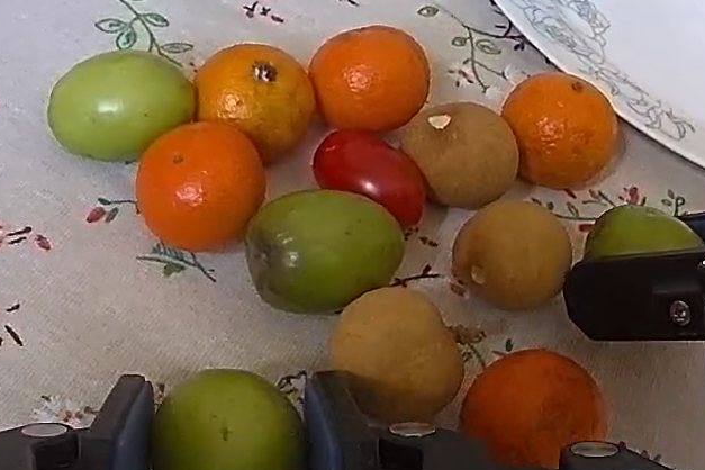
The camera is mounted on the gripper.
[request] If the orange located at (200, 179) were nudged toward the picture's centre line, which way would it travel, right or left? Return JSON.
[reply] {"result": "right"}
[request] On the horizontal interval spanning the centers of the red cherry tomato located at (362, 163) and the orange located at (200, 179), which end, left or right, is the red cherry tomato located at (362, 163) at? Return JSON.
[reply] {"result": "right"}
